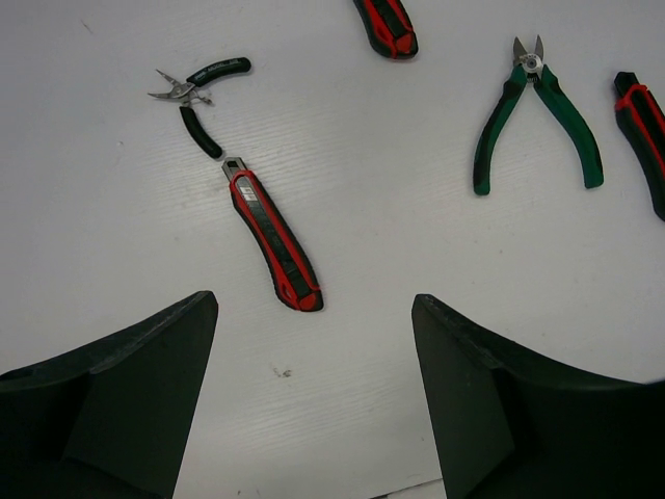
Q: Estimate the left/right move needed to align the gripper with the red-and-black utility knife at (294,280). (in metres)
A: 0.025 metres to the left
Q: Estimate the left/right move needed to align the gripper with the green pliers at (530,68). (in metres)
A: 0.188 metres to the right
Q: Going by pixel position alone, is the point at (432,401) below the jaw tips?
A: Yes
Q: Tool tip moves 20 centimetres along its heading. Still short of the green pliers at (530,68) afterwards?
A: Yes
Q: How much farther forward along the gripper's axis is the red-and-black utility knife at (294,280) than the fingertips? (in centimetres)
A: 13.2 centimetres
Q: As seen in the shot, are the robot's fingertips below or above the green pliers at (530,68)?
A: Below
